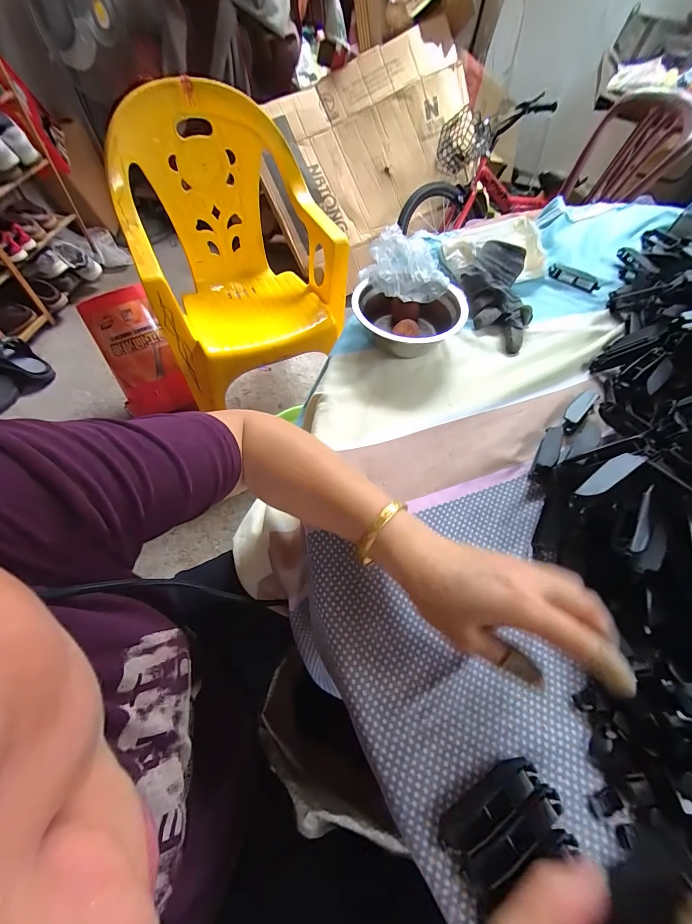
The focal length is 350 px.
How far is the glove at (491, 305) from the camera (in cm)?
47.0
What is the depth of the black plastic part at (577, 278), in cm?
52.9
